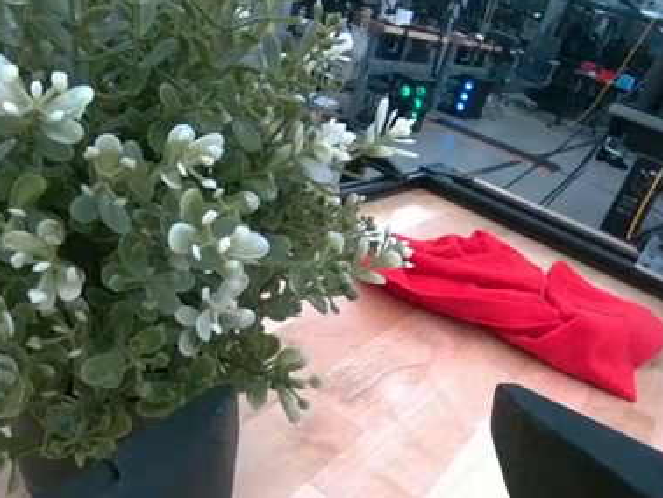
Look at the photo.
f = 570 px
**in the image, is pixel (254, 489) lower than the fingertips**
Yes.

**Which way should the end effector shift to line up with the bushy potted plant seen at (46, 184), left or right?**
Left, that's it.

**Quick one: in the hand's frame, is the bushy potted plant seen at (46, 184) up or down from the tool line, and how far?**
Move 42 mm up.

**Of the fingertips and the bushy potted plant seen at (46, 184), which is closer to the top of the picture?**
The bushy potted plant seen at (46, 184) is nearer the top of the picture than the fingertips.

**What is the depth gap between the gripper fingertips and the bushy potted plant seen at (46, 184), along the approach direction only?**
Roughly 11 mm.

